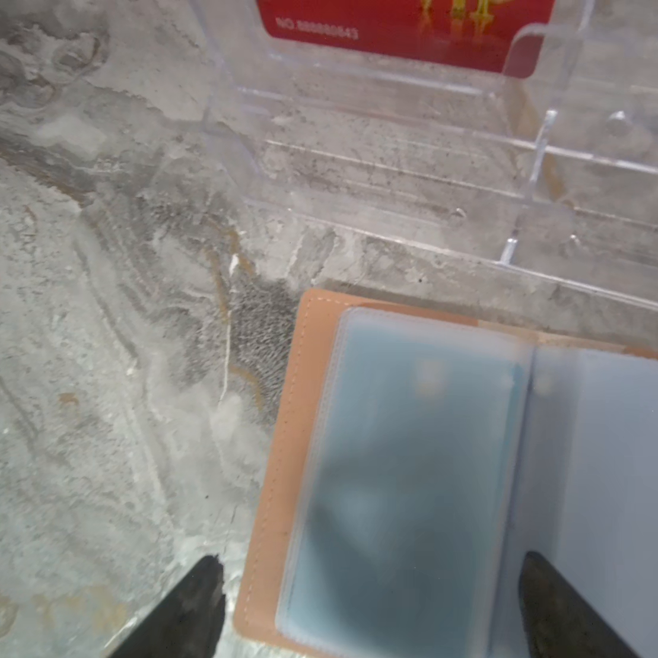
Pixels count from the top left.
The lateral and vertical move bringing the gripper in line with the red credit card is 2.4 centimeters to the right and 11.2 centimeters up.
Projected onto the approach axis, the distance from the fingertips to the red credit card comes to 7.4 centimeters.
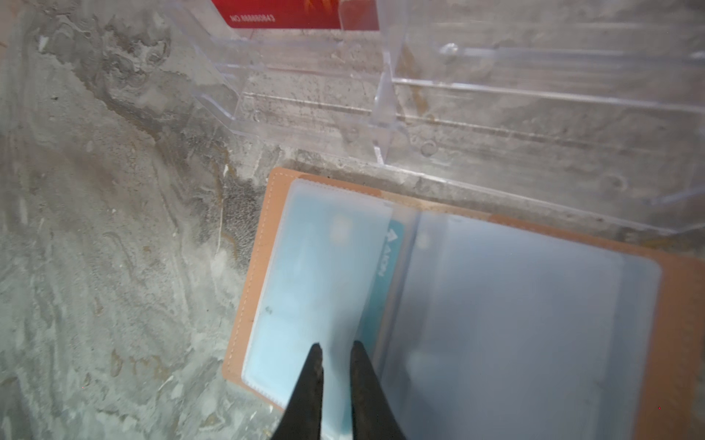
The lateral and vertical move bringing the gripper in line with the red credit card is 4.0 centimeters to the left and 11.6 centimeters up.
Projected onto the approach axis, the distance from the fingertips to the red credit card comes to 8.0 centimeters.
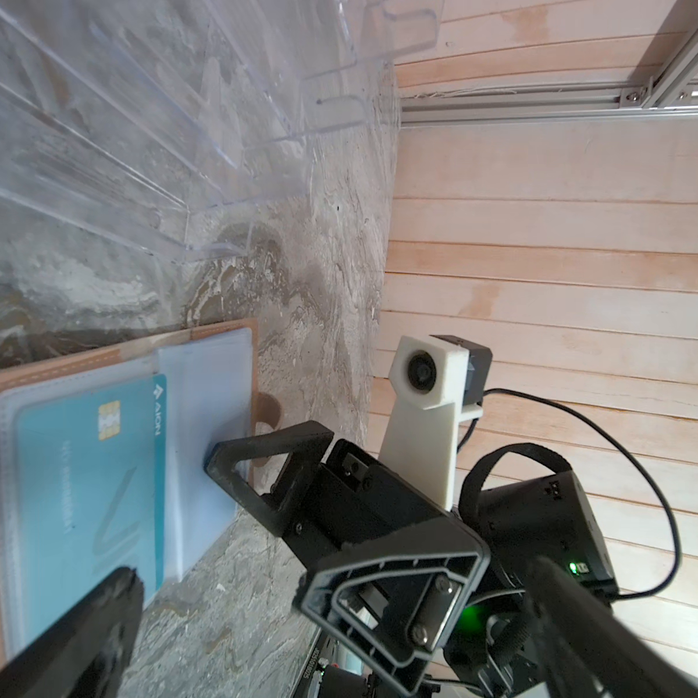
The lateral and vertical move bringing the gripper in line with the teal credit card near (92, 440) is 7.6 centimeters to the left and 1.0 centimeters up.
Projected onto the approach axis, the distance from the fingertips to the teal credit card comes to 3.7 centimeters.
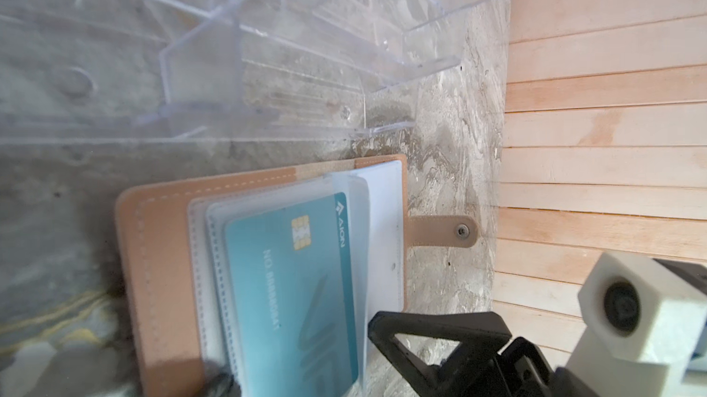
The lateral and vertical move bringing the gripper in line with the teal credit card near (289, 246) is 3.6 centimeters to the left and 2.6 centimeters up.
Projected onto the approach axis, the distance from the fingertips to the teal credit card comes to 3.0 centimeters.
